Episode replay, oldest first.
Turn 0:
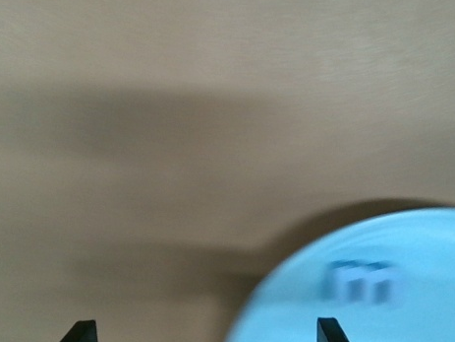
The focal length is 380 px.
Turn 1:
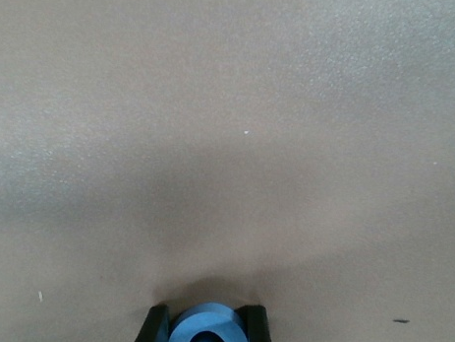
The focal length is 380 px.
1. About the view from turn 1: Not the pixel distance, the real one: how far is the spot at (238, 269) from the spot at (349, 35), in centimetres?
Around 9.7cm.
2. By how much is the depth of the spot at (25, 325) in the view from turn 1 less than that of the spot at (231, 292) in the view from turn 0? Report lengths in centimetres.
5.1cm.
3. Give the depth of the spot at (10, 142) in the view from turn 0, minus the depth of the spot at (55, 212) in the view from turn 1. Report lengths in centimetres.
5.0cm.
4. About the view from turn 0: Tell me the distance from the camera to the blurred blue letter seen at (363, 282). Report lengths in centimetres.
Around 19.8cm.
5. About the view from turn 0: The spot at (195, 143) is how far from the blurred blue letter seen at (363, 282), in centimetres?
Around 11.4cm.
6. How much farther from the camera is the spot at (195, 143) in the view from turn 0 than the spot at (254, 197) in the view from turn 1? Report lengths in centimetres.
4.9cm.
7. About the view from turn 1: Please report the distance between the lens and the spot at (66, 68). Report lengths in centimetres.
Around 14.2cm.
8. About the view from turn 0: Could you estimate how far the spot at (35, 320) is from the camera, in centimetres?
Around 22.3cm.
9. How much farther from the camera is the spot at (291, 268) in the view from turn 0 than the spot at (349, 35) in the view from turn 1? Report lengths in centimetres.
4.9cm.
